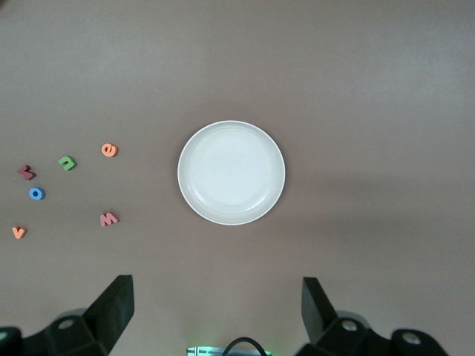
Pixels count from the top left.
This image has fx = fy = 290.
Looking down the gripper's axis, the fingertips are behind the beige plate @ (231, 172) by 39.2 cm.
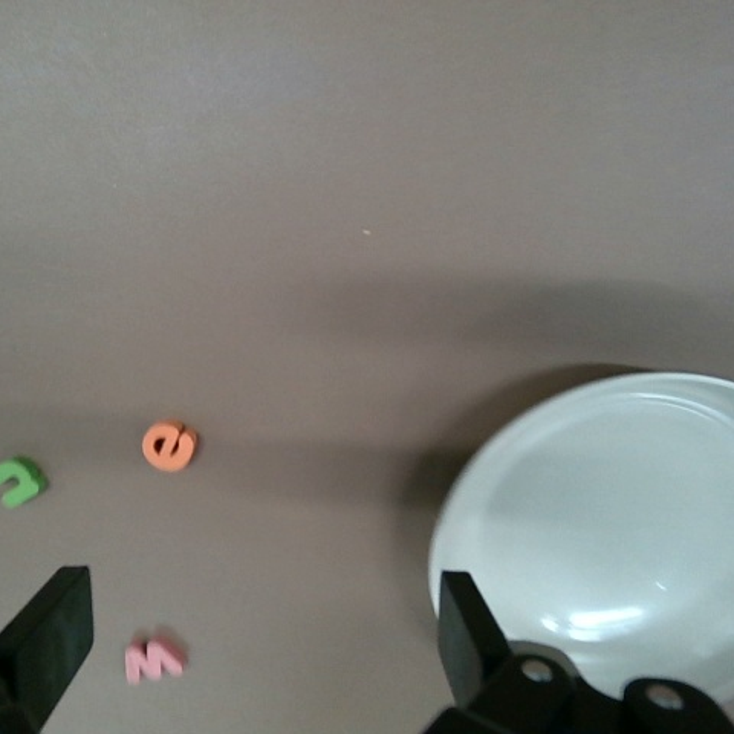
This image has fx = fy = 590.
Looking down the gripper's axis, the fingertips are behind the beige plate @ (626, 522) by 13.5 cm.
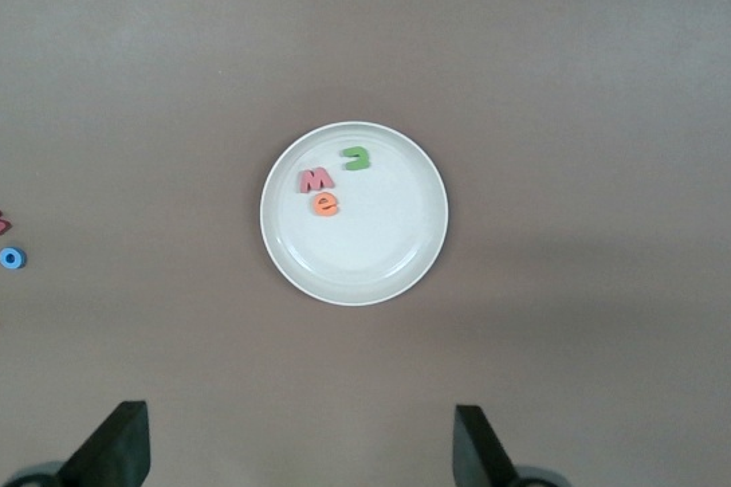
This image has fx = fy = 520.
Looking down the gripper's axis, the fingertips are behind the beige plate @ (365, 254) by 41.5 cm.
